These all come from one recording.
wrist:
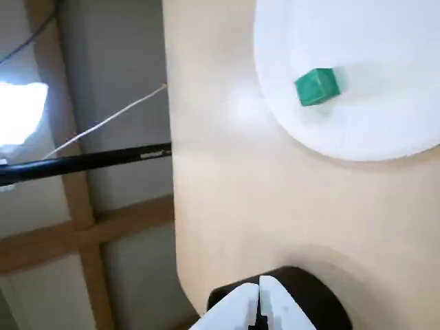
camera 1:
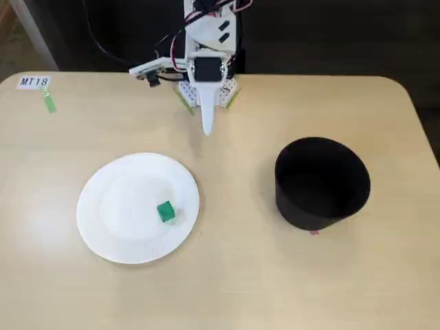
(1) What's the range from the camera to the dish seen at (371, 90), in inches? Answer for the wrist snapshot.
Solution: approximately 6.3 inches
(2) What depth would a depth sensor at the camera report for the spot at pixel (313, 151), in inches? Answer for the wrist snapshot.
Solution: approximately 8.1 inches
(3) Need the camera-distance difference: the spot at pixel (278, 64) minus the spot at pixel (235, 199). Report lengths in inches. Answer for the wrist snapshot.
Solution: approximately -3.4 inches
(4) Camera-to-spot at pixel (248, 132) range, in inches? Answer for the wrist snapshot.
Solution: approximately 10.1 inches
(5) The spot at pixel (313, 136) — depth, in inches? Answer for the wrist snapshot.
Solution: approximately 7.6 inches
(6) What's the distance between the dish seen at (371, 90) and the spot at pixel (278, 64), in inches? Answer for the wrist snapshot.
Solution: approximately 3.1 inches
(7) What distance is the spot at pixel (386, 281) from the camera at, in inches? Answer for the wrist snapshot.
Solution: approximately 7.2 inches
